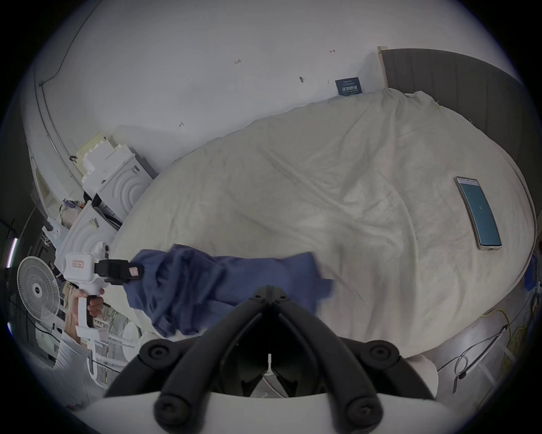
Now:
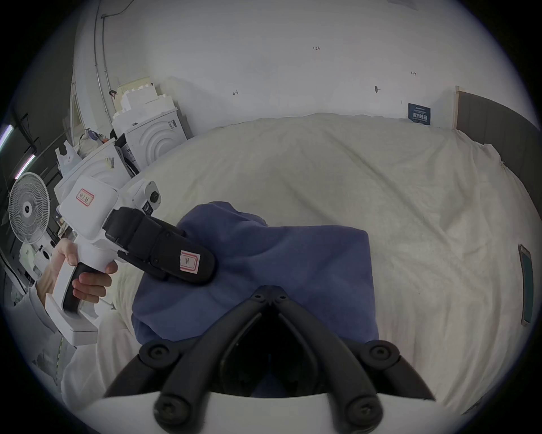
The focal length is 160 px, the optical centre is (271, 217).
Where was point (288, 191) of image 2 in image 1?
[232, 209]
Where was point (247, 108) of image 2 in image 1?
[195, 135]
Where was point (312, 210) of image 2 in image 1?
[246, 217]
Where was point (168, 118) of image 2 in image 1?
[130, 165]
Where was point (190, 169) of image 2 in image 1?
[165, 210]
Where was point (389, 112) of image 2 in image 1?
[320, 95]
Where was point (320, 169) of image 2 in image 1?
[251, 183]
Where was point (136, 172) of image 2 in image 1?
[120, 224]
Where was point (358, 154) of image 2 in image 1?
[279, 159]
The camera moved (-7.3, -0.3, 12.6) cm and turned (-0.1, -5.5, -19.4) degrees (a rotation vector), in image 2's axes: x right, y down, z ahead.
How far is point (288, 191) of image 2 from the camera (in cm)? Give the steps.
In image 1: (232, 209)
Lens distortion: small
Corrected for the turn = (232, 209) rotated by (0.1, 5.5, 19.4) degrees = (252, 199)
Shift in x = 252 - 288 = -36 px
Pixels from centre = 252 - 271 = -19 px
Depth = (focal length * move right - pixels from centre * move ahead) / shift = (160 * (-7.3) - (-19) * 12.6) / (-36) = (-1168 - (-239.4)) / (-36) = -928.6 / (-36) = 25.8 cm
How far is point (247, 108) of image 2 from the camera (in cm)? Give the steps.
In image 1: (195, 135)
Lens distortion: too large to triangulate
Estimated depth ~ 102.9 cm
